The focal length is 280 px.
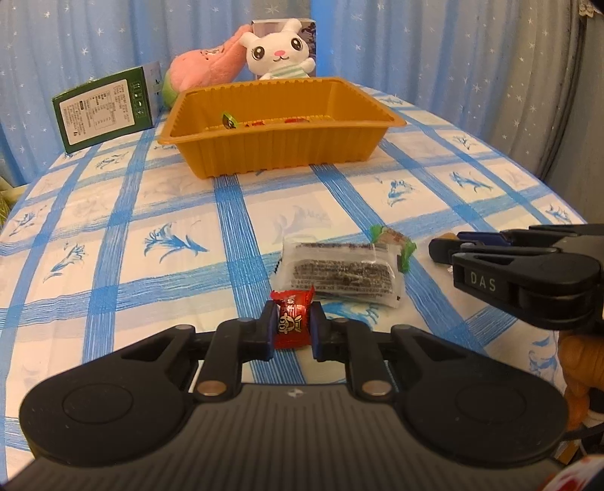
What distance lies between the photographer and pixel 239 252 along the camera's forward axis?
0.748 ft

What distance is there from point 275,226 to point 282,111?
0.275 m

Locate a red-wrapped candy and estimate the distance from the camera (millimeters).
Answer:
(293, 320), 145 millimeters

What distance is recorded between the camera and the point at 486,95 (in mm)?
808

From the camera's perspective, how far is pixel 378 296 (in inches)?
7.01

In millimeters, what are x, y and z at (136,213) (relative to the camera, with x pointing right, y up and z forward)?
(-170, 27, 268)

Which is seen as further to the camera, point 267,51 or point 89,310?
point 267,51

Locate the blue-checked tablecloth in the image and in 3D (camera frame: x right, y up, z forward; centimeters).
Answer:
[151,212], at (-15.1, 2.8, 27.0)

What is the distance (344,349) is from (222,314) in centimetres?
11.3

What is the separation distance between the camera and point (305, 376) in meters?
0.151

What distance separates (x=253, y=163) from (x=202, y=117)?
180mm

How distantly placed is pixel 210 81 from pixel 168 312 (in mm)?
501

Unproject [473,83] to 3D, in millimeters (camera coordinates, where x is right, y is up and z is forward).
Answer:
(678, 588, 783)

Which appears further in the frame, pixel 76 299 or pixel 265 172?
pixel 265 172

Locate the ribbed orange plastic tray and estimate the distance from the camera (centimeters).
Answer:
[279,144], 29.4 centimeters

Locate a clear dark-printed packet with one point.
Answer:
(340,270)

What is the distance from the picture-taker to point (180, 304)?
18.8 cm

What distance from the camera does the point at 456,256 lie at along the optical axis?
141 millimetres

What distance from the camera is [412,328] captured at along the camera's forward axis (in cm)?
9.1

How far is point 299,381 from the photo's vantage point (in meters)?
0.149

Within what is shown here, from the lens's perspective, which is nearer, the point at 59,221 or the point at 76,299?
the point at 76,299
